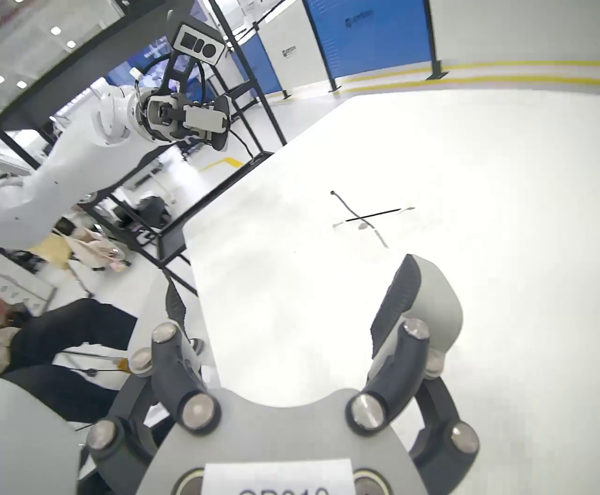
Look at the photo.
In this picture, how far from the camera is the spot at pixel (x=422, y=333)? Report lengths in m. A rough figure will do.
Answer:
0.07 metres.
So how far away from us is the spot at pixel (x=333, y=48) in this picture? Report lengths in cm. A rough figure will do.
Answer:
211 centimetres.
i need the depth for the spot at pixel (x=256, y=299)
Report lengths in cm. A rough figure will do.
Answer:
30 centimetres.
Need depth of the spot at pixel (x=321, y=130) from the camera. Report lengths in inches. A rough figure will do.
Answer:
22 inches.
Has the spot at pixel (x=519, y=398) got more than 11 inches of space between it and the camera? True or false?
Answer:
False.
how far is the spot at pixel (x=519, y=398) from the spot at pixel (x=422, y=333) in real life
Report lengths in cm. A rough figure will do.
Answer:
15 centimetres.
